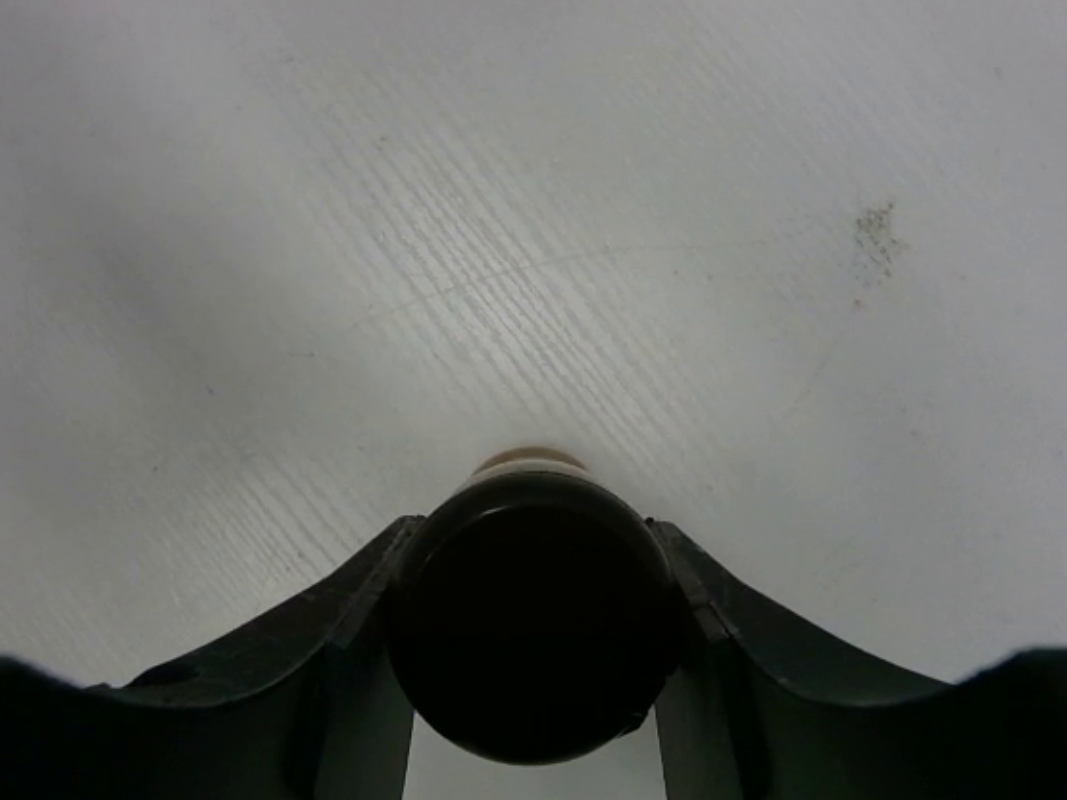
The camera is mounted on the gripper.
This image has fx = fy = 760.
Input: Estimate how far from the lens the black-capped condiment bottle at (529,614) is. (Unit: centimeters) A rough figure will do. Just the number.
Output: 10
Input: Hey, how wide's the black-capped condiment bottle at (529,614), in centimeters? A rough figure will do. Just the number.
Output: 4
